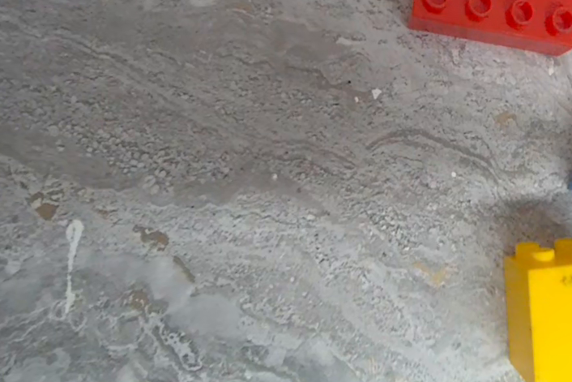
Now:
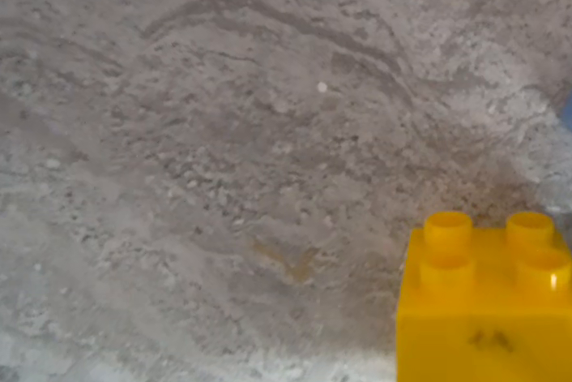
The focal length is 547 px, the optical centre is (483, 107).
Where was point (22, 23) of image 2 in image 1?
[306, 142]
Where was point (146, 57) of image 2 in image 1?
[367, 159]
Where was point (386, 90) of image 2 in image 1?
[485, 175]
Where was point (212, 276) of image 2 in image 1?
[389, 282]
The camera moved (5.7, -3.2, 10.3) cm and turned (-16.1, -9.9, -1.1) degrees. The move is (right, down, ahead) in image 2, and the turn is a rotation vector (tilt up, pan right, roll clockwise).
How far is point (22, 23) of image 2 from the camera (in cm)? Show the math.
In image 1: (306, 142)
Lens distortion: small
With the camera's turn undone = (306, 142) rotated by (16.1, 9.9, 1.1) degrees = (405, -15)
Parallax in x = 405 − 22 = 383 px
Pixels from centre = 405 − 483 = -78 px
Depth = (focal length × move right − pixels from centre × move ahead) ÷ parallax = (547 × 5.7 − (-78) × 10.3) ÷ 383 = (3117.9 − (-803.4)) ÷ 383 = 3921.3 ÷ 383 = 10.2 cm
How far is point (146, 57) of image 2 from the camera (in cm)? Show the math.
In image 1: (367, 159)
Lens distortion: small
With the camera's turn undone = (367, 159) rotated by (16.1, 9.9, 1.1) degrees = (463, 3)
Parallax in x = 463 − 146 = 317 px
Pixels from centre = 463 − 483 = -20 px
Depth = (focal length × move right − pixels from centre × move ahead) ÷ parallax = (547 × 5.7 − (-20) × 10.3) ÷ 317 = (3117.9 − (-206)) ÷ 317 = 3323.9 ÷ 317 = 10.5 cm
